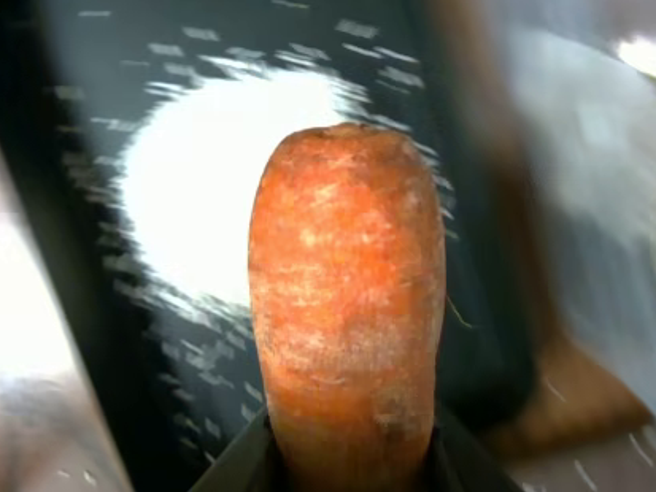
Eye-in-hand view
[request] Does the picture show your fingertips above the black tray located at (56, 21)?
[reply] no
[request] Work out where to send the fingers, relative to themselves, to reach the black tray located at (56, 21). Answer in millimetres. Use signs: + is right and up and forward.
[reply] -136, 61, 189
